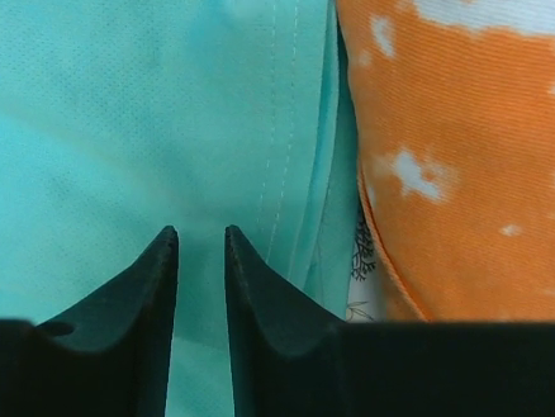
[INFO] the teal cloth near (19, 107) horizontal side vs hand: left
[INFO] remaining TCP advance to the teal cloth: 39 millimeters
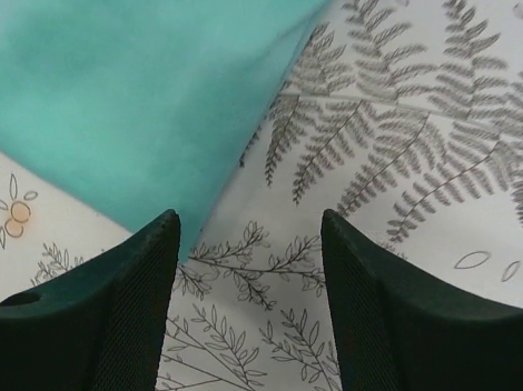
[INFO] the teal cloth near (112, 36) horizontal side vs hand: left
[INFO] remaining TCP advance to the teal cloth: 54 millimeters
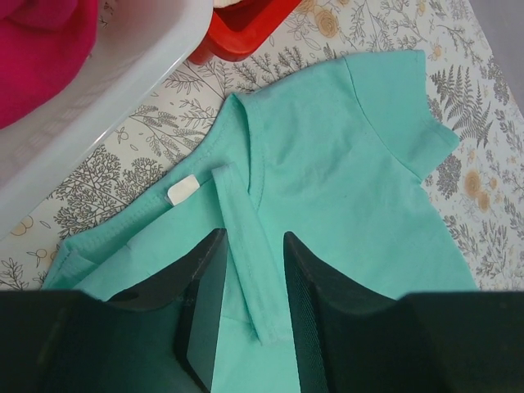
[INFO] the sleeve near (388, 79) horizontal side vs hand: right
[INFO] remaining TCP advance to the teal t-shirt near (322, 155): 161 millimeters
